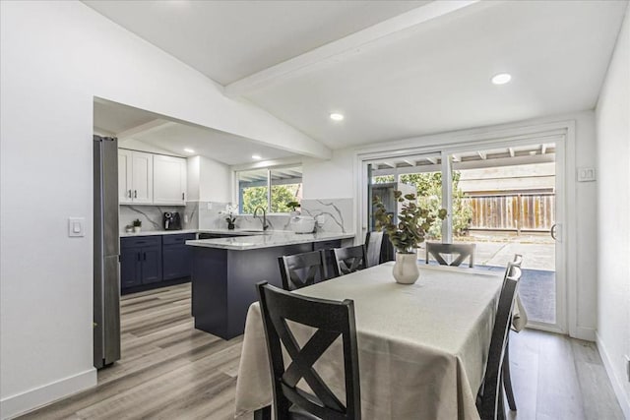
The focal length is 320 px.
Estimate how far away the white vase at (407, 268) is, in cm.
189.4
